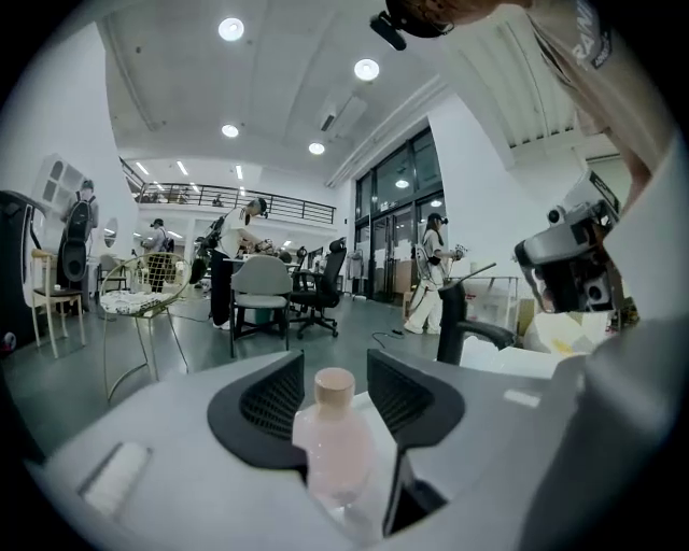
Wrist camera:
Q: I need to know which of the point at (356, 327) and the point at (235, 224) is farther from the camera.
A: The point at (356, 327).
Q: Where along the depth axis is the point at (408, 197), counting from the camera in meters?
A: Roughly 3.77 m.
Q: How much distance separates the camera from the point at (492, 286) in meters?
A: Roughly 1.74 m.
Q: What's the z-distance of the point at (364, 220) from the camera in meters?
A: Roughly 5.39 m.
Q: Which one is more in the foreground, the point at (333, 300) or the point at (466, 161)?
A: The point at (333, 300).
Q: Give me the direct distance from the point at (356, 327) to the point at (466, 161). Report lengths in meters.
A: Roughly 3.41 m.
